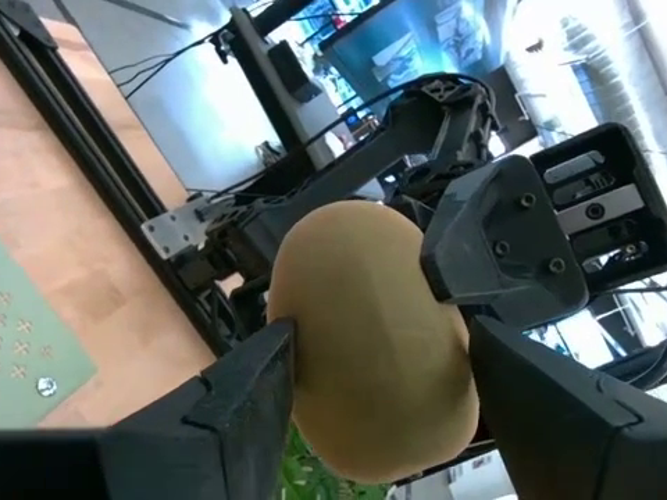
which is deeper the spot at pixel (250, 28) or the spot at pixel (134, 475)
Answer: spot at pixel (250, 28)
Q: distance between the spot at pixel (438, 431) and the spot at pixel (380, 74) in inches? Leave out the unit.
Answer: 41.4
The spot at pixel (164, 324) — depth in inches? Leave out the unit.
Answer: 20.2
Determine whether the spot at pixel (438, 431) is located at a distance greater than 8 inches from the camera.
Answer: no
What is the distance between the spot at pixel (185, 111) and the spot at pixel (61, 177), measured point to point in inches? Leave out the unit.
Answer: 105.8
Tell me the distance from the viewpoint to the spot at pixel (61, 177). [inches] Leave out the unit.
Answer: 19.3
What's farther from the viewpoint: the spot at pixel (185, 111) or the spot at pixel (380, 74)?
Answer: spot at pixel (185, 111)
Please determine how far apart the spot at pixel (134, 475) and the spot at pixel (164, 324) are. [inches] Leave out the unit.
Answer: 20.0
